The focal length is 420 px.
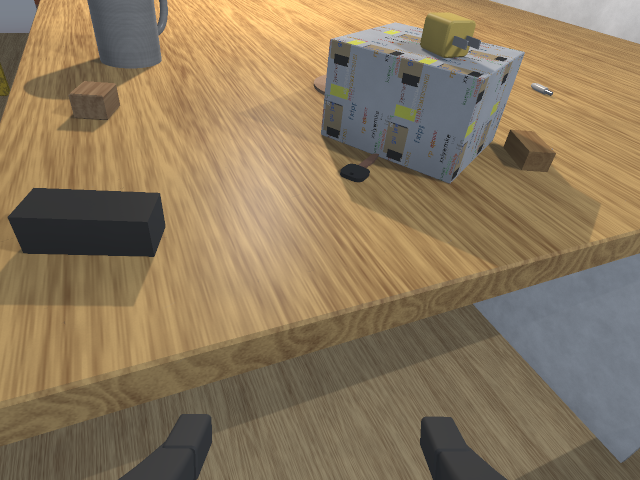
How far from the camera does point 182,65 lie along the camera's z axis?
53.4cm

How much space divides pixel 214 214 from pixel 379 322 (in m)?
0.132

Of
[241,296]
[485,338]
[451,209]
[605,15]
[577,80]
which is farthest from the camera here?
[485,338]

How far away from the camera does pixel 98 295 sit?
22.4 cm

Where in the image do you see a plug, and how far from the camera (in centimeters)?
(448, 35), 32.5 centimeters

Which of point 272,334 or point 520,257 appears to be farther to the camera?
point 520,257

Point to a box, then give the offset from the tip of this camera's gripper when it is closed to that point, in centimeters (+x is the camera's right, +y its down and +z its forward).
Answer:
(415,98), offset (7.7, -17.0, 20.7)

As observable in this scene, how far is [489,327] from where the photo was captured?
1503 millimetres

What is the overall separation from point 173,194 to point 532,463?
48.74 inches

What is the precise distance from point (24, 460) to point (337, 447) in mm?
767

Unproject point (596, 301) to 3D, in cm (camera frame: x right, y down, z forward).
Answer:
(73.9, 16.4, 113.3)

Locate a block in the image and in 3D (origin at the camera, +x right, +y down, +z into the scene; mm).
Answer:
(89,222), at (-127, -10, 233)

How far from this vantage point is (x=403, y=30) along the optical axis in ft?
1.333

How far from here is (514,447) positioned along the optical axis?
116.2 centimetres

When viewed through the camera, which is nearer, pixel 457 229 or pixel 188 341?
pixel 188 341

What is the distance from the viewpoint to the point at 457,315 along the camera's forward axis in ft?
5.037

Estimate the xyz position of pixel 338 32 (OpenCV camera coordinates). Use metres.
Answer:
(0.033, -0.371, 0.757)

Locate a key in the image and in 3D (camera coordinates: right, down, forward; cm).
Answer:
[358, 170], at (3.2, -5.7, 35.0)

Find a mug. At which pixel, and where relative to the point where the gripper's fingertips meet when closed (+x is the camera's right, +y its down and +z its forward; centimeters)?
(128, 31), offset (-21.8, -29.6, 35.6)

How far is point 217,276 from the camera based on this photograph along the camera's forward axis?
24.3 cm

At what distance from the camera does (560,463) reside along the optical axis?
1.139 metres

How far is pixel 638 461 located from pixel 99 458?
4.671 feet
